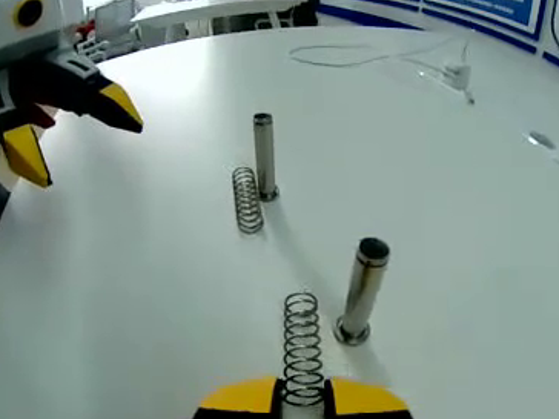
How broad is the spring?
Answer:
Roughly 1.7 centimeters
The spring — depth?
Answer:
Roughly 14.2 centimeters
